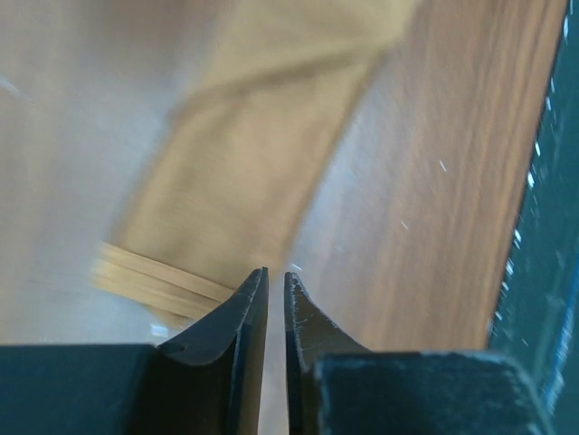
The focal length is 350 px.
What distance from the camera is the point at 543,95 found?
25.7 cm

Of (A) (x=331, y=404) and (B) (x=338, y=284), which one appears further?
(B) (x=338, y=284)

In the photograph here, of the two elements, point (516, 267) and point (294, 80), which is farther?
point (516, 267)

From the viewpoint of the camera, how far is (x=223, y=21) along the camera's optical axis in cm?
20.1

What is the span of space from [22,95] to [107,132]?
0.142ft

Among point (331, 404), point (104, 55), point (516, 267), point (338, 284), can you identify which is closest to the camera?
point (331, 404)

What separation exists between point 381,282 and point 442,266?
48 millimetres

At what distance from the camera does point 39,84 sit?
18.1 cm

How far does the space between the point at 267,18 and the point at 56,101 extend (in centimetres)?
12.5

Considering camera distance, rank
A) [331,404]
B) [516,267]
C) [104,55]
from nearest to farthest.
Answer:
[331,404]
[104,55]
[516,267]

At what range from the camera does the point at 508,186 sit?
25.5cm

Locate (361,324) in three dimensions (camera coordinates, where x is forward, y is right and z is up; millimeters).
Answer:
(234, 44, -69)

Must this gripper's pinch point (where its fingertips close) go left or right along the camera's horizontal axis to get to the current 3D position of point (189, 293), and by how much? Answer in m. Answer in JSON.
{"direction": "left", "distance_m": 0.054}

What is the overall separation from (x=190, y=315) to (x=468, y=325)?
0.637 feet

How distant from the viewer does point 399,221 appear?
23.6cm

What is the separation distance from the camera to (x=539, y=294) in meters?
0.26

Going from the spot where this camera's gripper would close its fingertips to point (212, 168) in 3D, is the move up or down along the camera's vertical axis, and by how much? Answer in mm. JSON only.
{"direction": "up", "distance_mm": 55}

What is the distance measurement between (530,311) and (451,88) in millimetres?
176

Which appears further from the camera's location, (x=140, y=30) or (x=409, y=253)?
(x=409, y=253)

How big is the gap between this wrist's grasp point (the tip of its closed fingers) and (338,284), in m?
0.09

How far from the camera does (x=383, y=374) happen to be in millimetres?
32

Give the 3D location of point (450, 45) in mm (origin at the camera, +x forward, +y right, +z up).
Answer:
(237, 105, 118)

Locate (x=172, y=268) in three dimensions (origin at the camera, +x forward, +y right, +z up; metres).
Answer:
(0.203, -0.071, -0.028)

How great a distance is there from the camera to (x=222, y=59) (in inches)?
7.96

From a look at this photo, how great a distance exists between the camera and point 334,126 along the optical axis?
22.1cm

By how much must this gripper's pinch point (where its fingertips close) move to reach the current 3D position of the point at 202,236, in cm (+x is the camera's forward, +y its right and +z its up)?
(5.7, -4.6, 1.5)

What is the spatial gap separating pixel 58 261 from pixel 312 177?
0.15 meters
